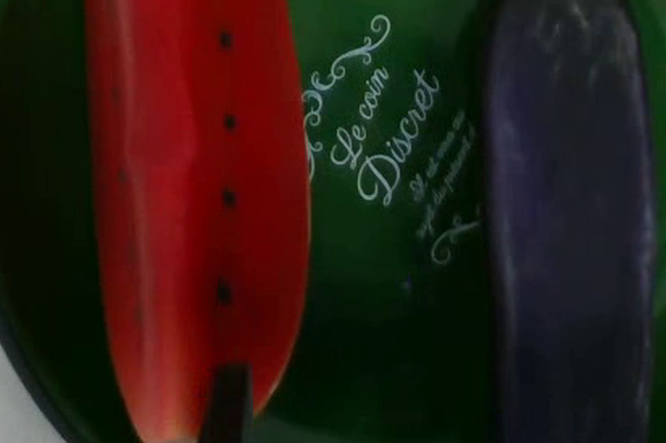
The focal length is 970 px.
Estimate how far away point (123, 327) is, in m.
0.21
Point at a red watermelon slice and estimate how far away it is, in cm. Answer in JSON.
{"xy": [191, 157], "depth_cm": 20.0}
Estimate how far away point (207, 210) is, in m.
0.20
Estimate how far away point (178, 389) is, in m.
0.20
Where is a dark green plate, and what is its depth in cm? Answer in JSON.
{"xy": [384, 10], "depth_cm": 27.1}
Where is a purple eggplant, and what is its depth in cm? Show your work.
Pixel: (571, 237)
Edges: (489, 237), (653, 232)
Span in pixels = sqrt((653 - 489)**2 + (237 - 232)**2) = 164 px
Physical span ~ 3.7 cm
Depth = focal length * physical span / span in pixels = 970 * 3.7 / 164 = 21.9 cm
